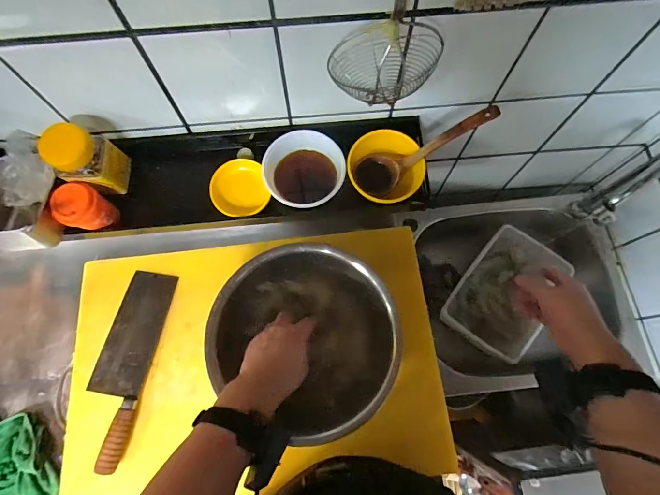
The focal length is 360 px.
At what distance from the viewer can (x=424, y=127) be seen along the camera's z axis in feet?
1.90

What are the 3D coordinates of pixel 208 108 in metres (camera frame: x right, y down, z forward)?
(-0.183, -0.209, 0.540)

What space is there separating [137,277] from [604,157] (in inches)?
35.79

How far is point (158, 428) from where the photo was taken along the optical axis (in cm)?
54.6

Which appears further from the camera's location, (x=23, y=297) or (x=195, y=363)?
(x=23, y=297)

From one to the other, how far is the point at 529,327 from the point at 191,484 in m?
0.64

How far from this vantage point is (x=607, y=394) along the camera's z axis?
0.41 metres

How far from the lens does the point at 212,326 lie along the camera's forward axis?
509 mm

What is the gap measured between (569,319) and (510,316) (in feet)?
0.94

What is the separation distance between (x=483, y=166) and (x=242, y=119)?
50.0 cm

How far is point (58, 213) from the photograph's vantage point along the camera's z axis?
466 mm

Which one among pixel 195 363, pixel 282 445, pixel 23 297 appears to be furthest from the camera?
pixel 23 297

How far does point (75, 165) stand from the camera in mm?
457

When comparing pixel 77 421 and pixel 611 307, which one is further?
pixel 611 307

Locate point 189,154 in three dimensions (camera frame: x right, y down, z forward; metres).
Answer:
(-0.234, -0.154, 0.600)

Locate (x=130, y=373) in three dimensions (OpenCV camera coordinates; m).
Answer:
(-0.313, 0.198, 0.564)

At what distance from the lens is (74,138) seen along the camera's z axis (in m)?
0.45

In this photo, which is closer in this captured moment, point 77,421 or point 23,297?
point 77,421

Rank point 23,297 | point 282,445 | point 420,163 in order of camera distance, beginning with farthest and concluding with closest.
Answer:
point 23,297
point 420,163
point 282,445

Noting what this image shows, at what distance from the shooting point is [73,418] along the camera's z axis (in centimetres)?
54.7

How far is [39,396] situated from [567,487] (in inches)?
32.38

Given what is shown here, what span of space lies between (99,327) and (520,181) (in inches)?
33.06

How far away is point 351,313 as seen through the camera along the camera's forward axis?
22.52 inches
